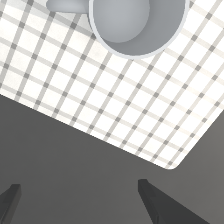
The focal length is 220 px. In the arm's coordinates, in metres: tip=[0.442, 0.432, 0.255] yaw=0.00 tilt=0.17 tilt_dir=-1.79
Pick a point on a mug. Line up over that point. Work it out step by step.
Mug: pixel (130, 23)
Where the gripper would land: (82, 89)
Gap right in the picture: about 0.055 m
Gap up in the picture: about 0.078 m
Picture right, in the arm's axes = (cos(yaw), sin(yaw)) = (cos(0.00), sin(0.00)) = (1.000, 0.000)
Picture up, in the arm's axes = (-sin(yaw), cos(yaw)) = (0.000, 1.000)
Move = gap right * picture right + gap up * picture up = 0.055 * (1.000, 0.000) + 0.078 * (0.000, 1.000) = (0.055, 0.078) m
New position = tip + move = (0.442, 0.432) + (0.055, 0.078) = (0.497, 0.510) m
Length of the move = sqrt(0.055^2 + 0.078^2) = 0.095 m
Lined up to begin with (within 0.02 m)? 0.095 >= 0.02, so no
